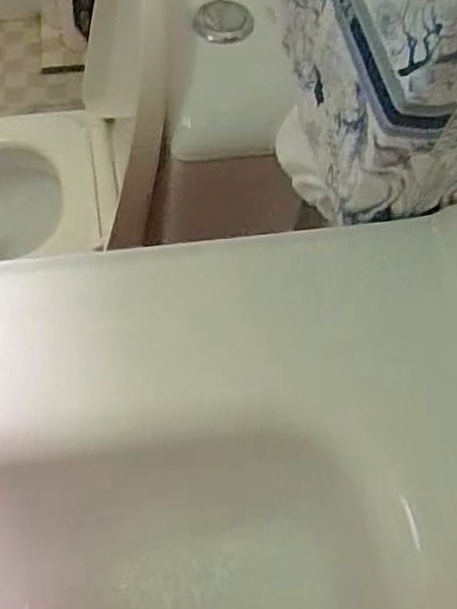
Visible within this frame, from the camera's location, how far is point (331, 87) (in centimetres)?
52.2

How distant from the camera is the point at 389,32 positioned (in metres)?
0.450

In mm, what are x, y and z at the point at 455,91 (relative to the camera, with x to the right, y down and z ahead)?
(134, -128, 429)

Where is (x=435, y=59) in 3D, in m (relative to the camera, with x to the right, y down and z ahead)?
(0.118, -0.141, 0.409)

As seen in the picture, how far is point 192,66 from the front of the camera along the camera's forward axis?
0.819m

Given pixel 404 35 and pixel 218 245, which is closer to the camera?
pixel 404 35

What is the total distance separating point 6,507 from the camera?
49.3 centimetres

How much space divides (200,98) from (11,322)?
414 mm

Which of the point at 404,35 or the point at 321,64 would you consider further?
the point at 321,64

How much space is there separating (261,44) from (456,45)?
424 millimetres

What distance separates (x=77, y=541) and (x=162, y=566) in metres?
0.063

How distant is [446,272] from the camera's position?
509 millimetres

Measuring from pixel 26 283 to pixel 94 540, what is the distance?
18.9 centimetres

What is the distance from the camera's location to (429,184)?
516mm

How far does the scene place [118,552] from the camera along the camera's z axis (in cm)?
52.2

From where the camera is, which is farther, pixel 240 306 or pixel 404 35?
pixel 240 306

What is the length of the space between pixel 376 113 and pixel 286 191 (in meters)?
0.337

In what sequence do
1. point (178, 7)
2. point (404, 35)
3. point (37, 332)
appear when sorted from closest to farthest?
point (404, 35) → point (37, 332) → point (178, 7)

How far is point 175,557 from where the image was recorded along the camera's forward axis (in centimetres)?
52.8

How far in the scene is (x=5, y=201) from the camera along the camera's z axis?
1125 mm

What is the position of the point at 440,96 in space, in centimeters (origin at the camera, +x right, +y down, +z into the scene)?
(12.6, -12.5, 42.9)

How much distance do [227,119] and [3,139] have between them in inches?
19.45

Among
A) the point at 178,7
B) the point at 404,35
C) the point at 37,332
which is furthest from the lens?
the point at 178,7
